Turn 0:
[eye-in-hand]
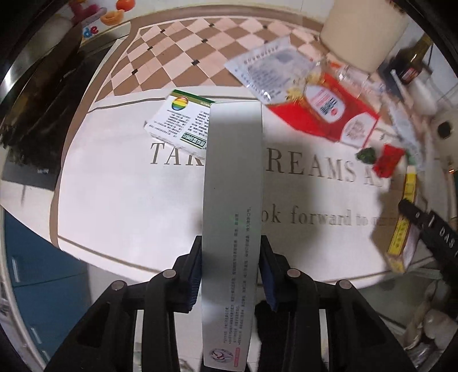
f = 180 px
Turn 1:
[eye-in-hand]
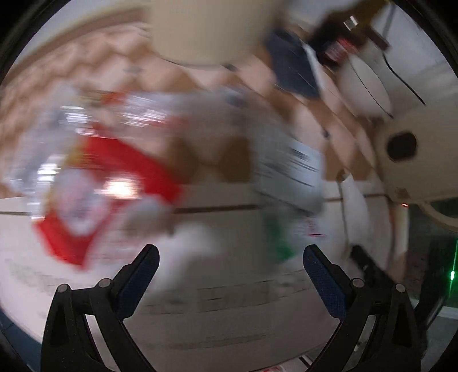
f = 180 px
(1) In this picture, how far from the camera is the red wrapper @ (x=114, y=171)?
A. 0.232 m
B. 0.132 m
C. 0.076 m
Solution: B.
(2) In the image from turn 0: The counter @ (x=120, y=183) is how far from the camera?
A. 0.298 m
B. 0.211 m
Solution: B.
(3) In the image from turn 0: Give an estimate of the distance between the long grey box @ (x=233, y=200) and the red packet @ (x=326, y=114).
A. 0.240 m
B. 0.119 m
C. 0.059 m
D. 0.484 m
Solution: A.
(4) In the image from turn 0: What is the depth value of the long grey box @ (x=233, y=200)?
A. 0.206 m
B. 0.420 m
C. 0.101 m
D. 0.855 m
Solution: C.
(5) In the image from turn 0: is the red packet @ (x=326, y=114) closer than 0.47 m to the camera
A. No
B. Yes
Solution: B.
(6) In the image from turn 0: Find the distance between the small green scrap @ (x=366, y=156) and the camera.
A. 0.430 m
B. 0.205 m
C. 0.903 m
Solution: B.
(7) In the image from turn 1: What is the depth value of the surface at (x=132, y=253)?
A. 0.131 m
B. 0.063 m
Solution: A.
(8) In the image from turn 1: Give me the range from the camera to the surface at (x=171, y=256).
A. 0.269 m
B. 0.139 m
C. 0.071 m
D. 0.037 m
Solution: B.
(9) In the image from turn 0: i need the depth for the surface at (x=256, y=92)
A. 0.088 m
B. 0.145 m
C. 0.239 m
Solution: C.
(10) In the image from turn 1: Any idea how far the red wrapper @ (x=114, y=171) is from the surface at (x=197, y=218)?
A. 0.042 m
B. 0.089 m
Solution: B.
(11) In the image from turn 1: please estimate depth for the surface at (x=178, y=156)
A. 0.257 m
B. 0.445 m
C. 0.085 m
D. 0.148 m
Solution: D.
